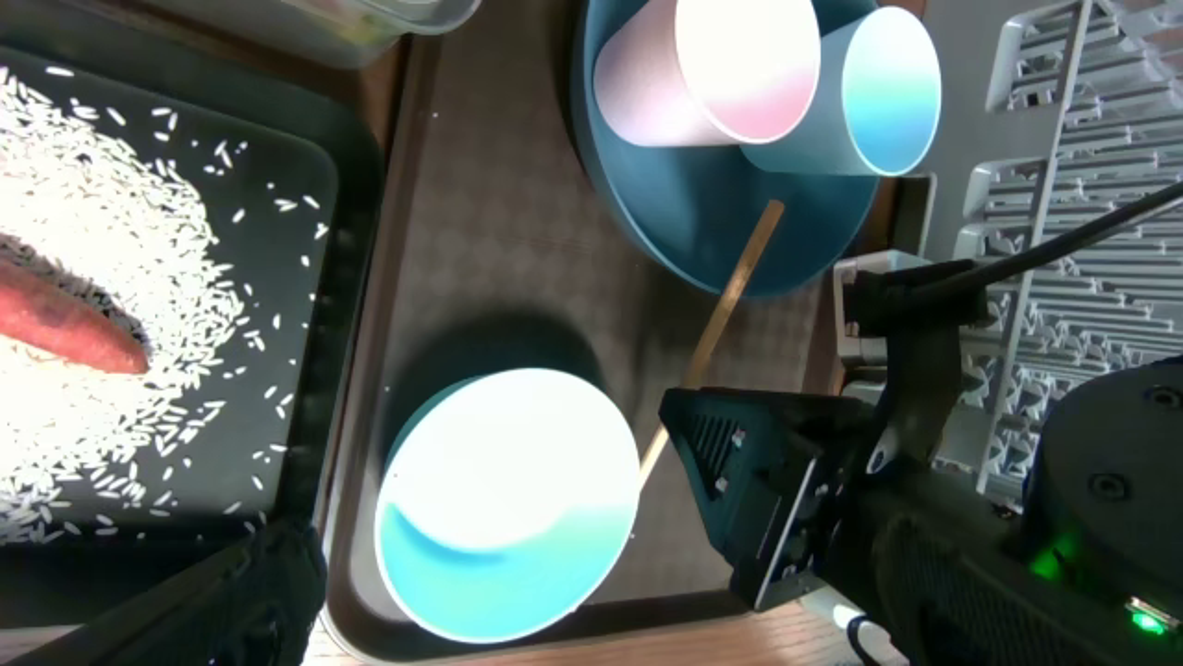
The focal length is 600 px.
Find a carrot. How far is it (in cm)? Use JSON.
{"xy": [47, 320], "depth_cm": 18.9}
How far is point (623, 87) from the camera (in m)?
0.26
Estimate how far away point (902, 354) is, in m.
0.20
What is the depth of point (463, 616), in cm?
25.5
